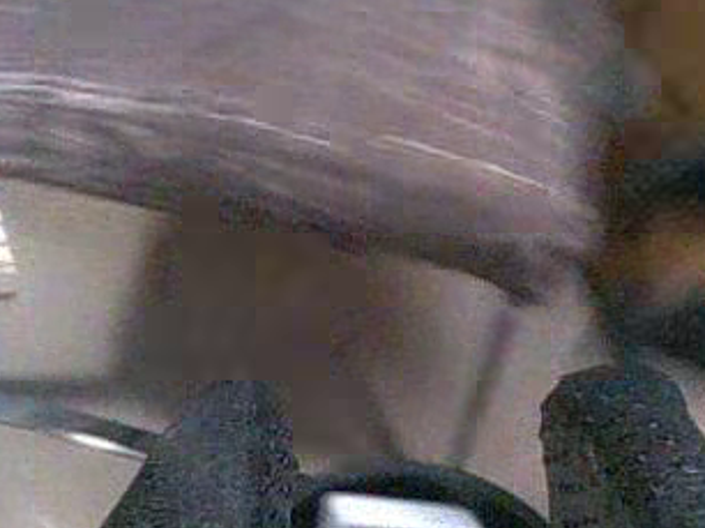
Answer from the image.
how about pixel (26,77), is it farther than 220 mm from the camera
Yes.
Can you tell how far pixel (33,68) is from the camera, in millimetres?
496 mm.
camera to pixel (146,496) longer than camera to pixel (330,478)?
No.
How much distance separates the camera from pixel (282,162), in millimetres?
490 mm.
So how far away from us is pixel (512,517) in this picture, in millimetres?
580 mm.
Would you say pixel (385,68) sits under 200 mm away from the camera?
No.
